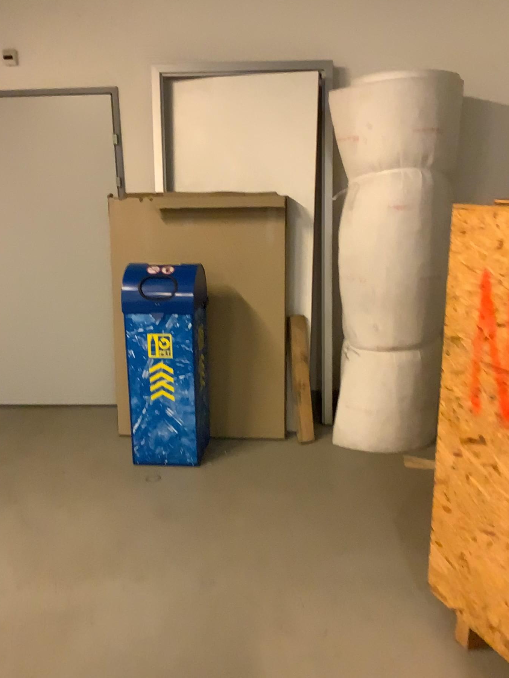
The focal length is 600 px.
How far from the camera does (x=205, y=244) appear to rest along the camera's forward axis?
3435 millimetres

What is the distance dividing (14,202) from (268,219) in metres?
1.68

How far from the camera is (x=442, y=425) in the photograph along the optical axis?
6.37ft

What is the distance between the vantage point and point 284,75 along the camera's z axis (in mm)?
3410

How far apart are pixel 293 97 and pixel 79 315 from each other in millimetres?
1927

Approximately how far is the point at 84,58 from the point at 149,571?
2.92 metres

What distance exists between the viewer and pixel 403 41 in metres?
3.46

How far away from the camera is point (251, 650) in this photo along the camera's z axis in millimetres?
1987

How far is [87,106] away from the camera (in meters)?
3.63

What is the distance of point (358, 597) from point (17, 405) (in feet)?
9.32

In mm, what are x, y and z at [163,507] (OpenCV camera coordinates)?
(-430, 797, 2865)

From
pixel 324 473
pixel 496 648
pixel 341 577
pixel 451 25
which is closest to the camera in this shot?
pixel 496 648

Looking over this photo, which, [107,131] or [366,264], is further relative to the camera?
[107,131]

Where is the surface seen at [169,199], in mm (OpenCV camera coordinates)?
(-480, -788, 3387)

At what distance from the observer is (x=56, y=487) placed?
9.99 feet

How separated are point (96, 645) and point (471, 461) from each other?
1.36 m

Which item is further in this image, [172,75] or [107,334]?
[107,334]

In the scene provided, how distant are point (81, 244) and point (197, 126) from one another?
106 cm

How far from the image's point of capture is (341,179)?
331 centimetres

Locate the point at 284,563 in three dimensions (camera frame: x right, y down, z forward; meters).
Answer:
(0.12, 0.90, 2.43)

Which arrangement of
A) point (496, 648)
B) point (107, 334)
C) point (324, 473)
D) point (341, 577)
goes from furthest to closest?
point (107, 334) → point (324, 473) → point (341, 577) → point (496, 648)

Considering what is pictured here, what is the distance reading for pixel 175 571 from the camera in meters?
2.38

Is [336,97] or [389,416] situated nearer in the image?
[336,97]
